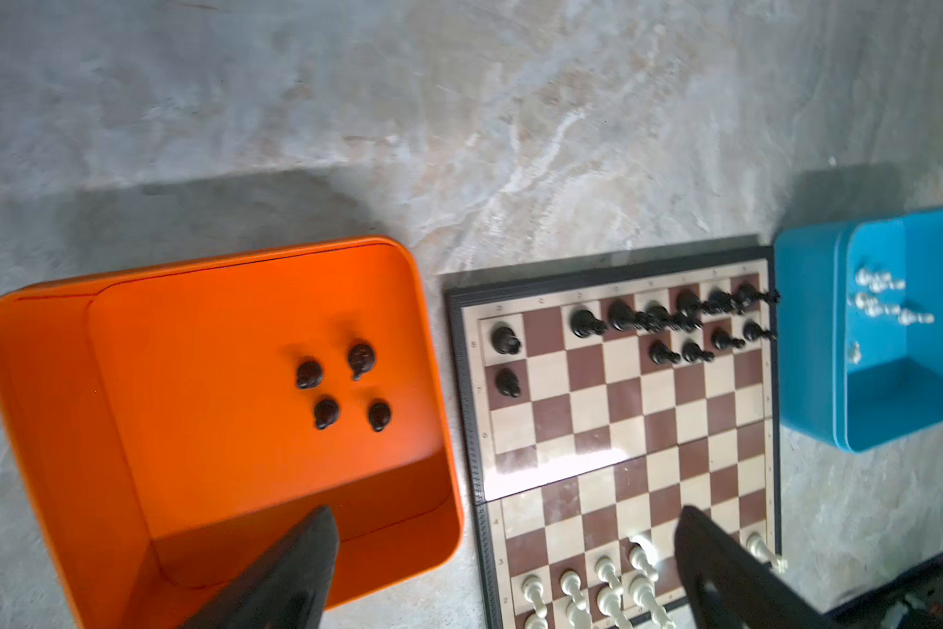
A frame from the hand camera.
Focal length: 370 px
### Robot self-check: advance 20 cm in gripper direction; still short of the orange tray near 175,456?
no

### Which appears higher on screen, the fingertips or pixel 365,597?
the fingertips

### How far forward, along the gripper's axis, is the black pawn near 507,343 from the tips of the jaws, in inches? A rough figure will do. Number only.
6

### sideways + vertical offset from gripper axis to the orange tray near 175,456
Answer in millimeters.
left: 198; down: 83

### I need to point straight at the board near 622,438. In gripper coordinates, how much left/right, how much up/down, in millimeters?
right: 96; down: 126

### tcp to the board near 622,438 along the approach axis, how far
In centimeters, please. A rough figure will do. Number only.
16

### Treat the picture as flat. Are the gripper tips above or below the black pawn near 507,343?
below

